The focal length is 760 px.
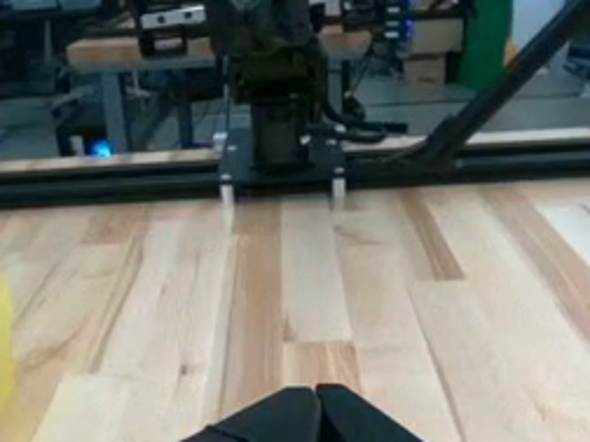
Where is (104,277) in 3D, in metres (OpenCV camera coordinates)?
(-0.150, 0.044, 0.582)

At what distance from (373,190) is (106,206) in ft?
0.861

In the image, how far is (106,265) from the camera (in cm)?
60.2

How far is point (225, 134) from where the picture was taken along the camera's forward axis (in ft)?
2.730

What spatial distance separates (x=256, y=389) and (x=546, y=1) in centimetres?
399.5

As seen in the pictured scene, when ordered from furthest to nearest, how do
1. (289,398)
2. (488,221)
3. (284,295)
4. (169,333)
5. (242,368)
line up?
(488,221)
(284,295)
(169,333)
(242,368)
(289,398)

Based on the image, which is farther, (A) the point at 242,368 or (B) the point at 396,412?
(A) the point at 242,368

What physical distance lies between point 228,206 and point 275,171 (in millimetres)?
60

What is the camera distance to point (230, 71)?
71.7 centimetres

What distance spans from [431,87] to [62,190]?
364.7 cm

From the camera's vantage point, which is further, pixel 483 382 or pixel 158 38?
pixel 158 38

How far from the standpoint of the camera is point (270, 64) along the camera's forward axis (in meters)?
0.706

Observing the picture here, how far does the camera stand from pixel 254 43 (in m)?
0.573

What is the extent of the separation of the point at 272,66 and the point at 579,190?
304mm

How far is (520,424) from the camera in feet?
1.268

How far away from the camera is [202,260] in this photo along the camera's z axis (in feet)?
1.982

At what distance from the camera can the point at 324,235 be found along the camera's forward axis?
0.642 metres

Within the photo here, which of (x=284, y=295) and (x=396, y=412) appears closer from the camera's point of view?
(x=396, y=412)

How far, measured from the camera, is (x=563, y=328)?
47.8 cm

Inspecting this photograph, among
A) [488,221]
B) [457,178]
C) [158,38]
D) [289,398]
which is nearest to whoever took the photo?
[289,398]

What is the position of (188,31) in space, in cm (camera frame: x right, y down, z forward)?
(-8.2, -14.3, 58.7)

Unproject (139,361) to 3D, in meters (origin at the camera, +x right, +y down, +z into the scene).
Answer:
(-0.097, 0.087, 0.458)

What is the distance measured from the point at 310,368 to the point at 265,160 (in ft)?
1.123
